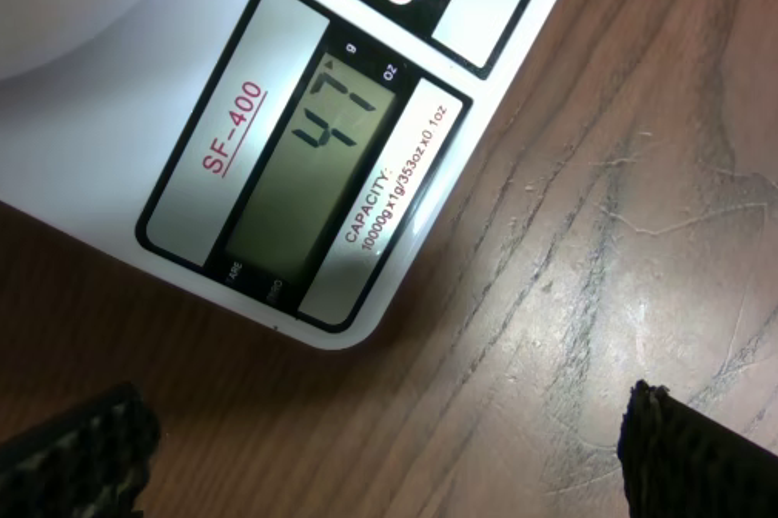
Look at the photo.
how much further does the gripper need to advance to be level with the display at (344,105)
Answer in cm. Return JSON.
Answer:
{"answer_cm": 5.2}
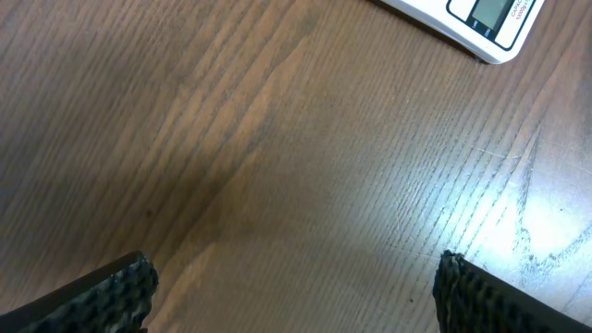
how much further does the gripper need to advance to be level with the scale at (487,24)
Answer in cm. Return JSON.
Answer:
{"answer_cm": 15.2}
